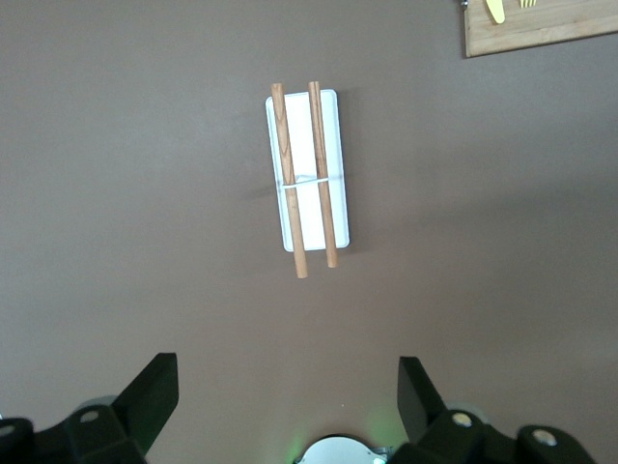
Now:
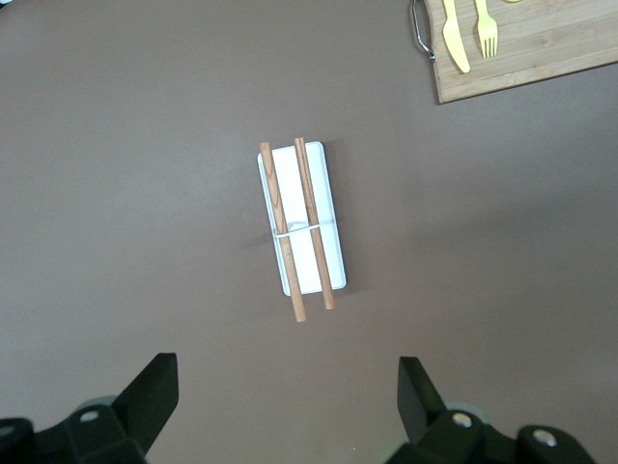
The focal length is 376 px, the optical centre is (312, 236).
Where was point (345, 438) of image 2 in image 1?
[335, 395]
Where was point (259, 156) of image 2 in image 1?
[268, 100]
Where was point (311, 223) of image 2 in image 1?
[320, 176]
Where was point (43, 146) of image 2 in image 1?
[32, 72]
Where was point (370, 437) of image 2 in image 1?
[360, 395]
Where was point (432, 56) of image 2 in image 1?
[464, 2]
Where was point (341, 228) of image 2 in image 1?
[349, 185]
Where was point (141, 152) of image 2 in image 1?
[140, 87]
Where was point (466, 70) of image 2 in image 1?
[501, 20]
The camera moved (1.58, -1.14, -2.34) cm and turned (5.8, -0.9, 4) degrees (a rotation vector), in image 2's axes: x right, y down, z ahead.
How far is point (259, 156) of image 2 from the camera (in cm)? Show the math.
Same point in image 1: (268, 100)
Lens distortion: small
Without the rotation = (268, 100) rotated by (-5.8, 0.9, -4) degrees = (267, 145)
Parallax in y = 145 - 156 = -11 px
Pixels from centre = 145 - 236 = -91 px
Depth = (focal length * move down - pixels from centre * move ahead) / parallax = (376 * (-1.14) - (-91) * (-2.34)) / (-11) = (-428.64 - 212.94) / (-11) = -641.58 / (-11) = 58.3 cm
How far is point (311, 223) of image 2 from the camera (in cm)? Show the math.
Same point in image 1: (320, 176)
Lens distortion: small
Without the rotation = (320, 176) rotated by (-5.8, 0.9, -4) degrees = (323, 214)
Parallax in x = 323 - 311 = 12 px
Pixels from centre = 323 - 312 = 11 px
Depth = (focal length * move right - pixels from centre * move ahead) / parallax = (376 * 1.58 - 11 * (-2.34)) / 12 = (594.08 - (-25.74)) / 12 = 619.82 / 12 = 51.7 cm
